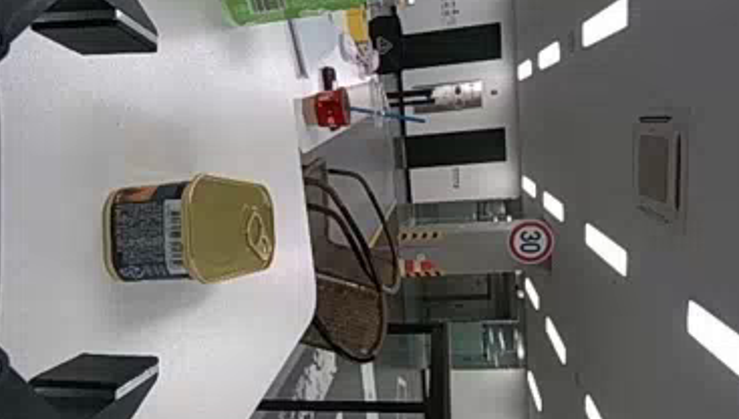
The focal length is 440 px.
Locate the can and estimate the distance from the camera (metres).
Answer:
(145,236), 0.211 metres

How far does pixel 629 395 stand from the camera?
449.5cm

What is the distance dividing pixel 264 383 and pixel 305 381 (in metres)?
2.61

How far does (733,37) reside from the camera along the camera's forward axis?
2.62m

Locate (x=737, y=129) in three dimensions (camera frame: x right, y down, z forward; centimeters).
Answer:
(222.5, -48.2, 263.5)

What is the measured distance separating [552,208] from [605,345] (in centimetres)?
245.4

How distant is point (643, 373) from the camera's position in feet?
13.64

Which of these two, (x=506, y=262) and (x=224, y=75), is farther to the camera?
(x=506, y=262)

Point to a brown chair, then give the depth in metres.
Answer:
(351, 311), 1.461 metres

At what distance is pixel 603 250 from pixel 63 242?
5.49 m

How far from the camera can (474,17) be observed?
8763 millimetres

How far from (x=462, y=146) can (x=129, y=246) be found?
31.670 ft

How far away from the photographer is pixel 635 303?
4235 mm

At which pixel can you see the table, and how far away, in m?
(204, 341), 0.303 m

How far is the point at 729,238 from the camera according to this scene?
9.168ft

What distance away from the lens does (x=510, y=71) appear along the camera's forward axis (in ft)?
29.46

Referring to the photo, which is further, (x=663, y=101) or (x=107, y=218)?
(x=663, y=101)

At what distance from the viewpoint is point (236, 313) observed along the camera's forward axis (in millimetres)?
351

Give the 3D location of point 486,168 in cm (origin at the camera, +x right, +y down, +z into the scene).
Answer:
(254.3, -90.8, 956.1)

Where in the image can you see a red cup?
[331,109]

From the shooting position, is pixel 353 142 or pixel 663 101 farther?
pixel 353 142
